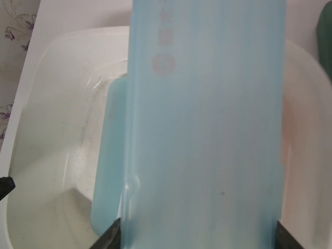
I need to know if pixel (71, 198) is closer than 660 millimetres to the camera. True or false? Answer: True.
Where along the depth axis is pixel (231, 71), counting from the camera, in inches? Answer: 2.9 inches.
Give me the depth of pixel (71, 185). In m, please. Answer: 0.321 metres.
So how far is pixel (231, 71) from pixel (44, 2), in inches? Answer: 20.5 inches.
